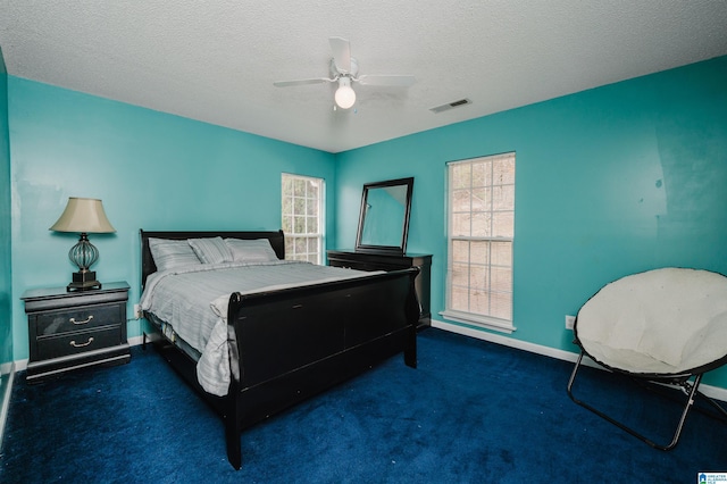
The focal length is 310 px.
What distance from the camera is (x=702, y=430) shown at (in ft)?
6.40

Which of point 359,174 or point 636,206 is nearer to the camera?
point 636,206

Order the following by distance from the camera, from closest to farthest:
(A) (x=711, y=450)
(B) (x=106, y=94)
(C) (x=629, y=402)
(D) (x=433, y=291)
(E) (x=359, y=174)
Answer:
(A) (x=711, y=450)
(C) (x=629, y=402)
(B) (x=106, y=94)
(D) (x=433, y=291)
(E) (x=359, y=174)

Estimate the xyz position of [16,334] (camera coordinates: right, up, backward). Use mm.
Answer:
(-2962, -790, -2678)

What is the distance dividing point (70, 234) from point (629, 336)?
15.6 ft

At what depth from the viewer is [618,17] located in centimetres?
185

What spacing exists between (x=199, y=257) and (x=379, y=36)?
2.71 meters

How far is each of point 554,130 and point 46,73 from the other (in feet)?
14.7

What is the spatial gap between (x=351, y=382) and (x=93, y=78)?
3.32 m

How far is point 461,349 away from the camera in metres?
3.23

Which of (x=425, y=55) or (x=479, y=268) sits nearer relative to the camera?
(x=425, y=55)

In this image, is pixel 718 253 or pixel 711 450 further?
pixel 718 253

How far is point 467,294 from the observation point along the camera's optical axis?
3.75 metres

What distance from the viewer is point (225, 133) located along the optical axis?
154 inches

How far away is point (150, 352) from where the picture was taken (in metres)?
3.11

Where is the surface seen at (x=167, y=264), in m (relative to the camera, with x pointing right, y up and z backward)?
(-1.95, -0.22, -3.12)

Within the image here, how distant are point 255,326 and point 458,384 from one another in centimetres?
169

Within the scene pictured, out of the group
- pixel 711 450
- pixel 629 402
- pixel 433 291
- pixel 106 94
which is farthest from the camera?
pixel 433 291

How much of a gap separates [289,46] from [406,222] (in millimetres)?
2546

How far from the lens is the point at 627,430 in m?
1.92

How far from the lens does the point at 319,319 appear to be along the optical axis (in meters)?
2.08

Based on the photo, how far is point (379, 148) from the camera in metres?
4.57

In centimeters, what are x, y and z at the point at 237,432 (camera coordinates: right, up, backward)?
(-65, -98, -162)
